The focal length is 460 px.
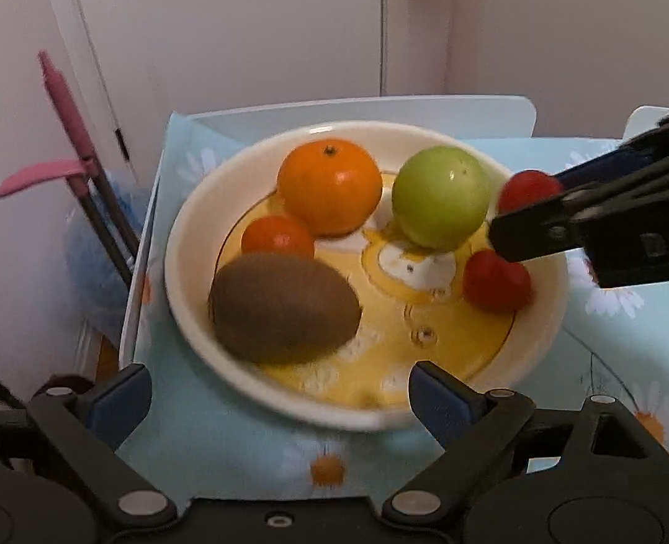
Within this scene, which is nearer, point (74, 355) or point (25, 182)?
point (25, 182)

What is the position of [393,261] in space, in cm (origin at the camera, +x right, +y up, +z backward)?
(3.2, 0.6, -24.9)

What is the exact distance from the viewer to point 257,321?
7.32 inches

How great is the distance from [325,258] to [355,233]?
0.03 m

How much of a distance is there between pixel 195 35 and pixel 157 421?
1.09 metres

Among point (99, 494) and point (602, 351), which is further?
point (602, 351)

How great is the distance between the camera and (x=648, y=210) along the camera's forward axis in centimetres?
8.0

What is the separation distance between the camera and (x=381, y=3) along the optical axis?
1.01 m

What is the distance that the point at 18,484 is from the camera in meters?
0.06

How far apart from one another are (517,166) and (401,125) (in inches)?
3.79

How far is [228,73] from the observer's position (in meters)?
1.11

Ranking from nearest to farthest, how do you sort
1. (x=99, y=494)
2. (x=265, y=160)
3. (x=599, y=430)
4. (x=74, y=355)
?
1. (x=99, y=494)
2. (x=599, y=430)
3. (x=265, y=160)
4. (x=74, y=355)

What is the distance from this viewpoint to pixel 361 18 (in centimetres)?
104.1

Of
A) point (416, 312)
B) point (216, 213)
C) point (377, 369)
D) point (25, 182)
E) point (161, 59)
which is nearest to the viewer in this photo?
point (377, 369)

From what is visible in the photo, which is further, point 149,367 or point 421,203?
point 421,203

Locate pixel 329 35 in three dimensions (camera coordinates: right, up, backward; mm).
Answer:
(1, 597, -1069)

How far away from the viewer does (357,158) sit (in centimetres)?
24.1

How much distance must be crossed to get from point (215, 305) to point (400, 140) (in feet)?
0.53

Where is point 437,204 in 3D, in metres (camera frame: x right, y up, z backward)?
(0.051, 0.033, -0.222)

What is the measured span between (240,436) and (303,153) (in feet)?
0.48

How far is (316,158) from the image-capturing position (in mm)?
237

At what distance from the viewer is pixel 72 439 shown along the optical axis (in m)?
0.07

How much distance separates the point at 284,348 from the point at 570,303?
162 millimetres
